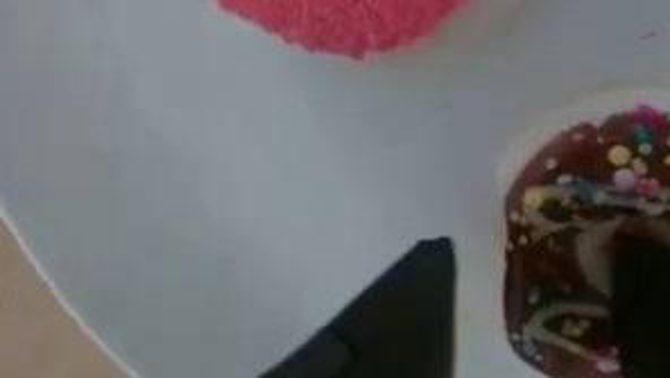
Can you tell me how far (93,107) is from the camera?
118mm

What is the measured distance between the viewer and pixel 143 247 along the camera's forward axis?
12.9 cm

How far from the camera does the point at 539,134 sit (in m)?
0.108

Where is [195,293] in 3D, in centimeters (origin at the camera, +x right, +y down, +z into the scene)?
(-2.3, 1.7, 13.2)

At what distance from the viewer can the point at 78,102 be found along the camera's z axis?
118 millimetres

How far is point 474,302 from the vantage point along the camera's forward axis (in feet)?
0.404

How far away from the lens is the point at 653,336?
0.083m

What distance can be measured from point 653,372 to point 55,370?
13.4 centimetres

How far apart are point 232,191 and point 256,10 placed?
0.121ft

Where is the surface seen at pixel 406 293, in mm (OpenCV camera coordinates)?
(8, 12, 85)

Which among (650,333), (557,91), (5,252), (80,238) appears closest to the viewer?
(650,333)

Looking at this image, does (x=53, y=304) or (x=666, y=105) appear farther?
(x=53, y=304)

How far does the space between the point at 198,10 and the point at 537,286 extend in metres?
0.064

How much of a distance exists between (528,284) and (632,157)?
2.3 cm

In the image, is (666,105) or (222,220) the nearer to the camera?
(666,105)

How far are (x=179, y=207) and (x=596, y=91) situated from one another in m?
0.069

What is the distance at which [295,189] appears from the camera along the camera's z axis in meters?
0.123

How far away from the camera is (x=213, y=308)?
13.3cm

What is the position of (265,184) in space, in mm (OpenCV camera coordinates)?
(-11, -1, 123)

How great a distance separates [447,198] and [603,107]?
29mm

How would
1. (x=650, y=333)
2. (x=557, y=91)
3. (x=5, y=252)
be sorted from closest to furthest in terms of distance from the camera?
(x=650, y=333) < (x=557, y=91) < (x=5, y=252)

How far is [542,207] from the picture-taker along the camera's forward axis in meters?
0.097

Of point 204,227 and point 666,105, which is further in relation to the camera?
point 204,227
